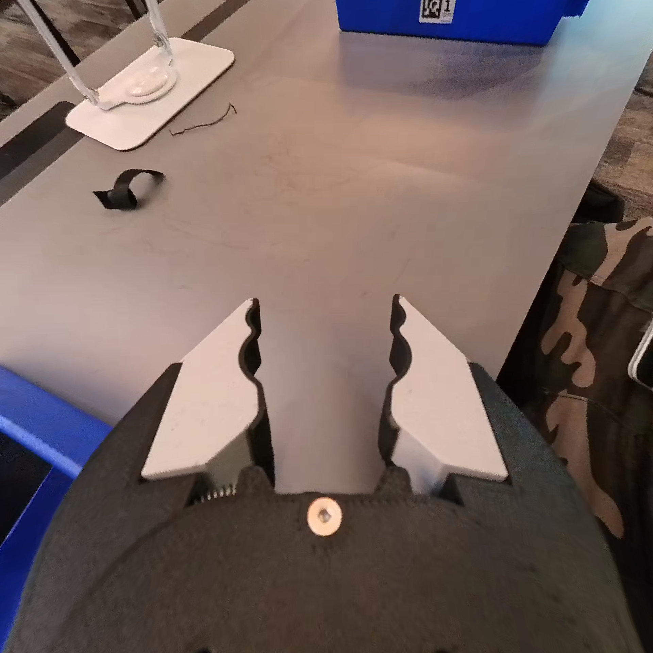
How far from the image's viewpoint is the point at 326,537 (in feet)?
0.15

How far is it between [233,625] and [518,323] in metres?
0.23

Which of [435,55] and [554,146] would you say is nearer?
[554,146]

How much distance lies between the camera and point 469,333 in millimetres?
207

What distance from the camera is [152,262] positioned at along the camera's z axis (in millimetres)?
276

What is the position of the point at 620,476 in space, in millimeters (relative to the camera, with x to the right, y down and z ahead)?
(186, 95, 174)

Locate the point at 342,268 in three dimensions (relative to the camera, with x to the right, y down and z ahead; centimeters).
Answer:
(1.5, -5.2, 24.3)

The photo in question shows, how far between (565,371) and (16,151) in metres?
0.72

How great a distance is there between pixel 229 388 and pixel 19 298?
1.167 feet

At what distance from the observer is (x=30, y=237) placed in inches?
12.39

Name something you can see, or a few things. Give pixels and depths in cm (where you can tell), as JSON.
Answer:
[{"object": "curled black strap", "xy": [124, 188], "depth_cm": 29.1}, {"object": "blue bin", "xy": [455, 17], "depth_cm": 32.5}, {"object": "grey tabletop", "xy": [318, 177], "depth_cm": 29.0}, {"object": "loose black thread", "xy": [210, 124]}]

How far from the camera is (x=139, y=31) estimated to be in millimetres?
477

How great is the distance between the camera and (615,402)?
0.20 metres

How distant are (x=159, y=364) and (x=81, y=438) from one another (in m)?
0.09

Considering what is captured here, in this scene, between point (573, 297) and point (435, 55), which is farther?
point (435, 55)

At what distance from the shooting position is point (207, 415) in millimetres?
72

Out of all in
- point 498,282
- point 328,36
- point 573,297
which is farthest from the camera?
point 328,36

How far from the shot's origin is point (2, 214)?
0.34m
